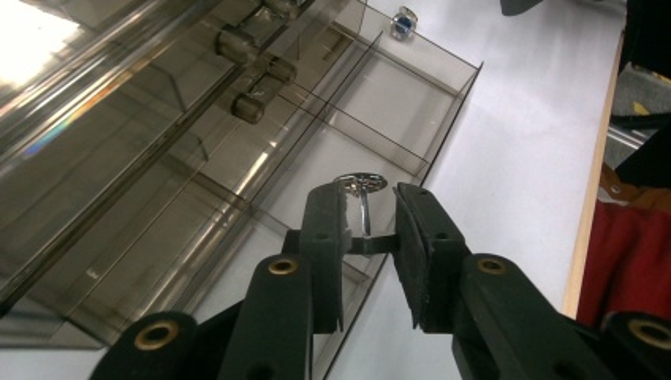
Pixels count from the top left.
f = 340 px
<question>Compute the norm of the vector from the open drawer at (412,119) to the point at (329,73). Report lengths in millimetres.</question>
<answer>Roughly 61 mm.</answer>
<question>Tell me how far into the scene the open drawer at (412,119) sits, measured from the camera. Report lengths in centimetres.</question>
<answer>Roughly 21.8 cm.</answer>
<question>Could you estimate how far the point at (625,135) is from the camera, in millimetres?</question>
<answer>Roughly 1057 mm.</answer>
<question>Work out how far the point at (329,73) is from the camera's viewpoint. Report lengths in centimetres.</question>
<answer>Roughly 22.2 cm.</answer>
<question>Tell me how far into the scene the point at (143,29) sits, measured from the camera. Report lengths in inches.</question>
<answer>Roughly 3.7 in.</answer>
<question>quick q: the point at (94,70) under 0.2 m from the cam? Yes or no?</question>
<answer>Yes.</answer>
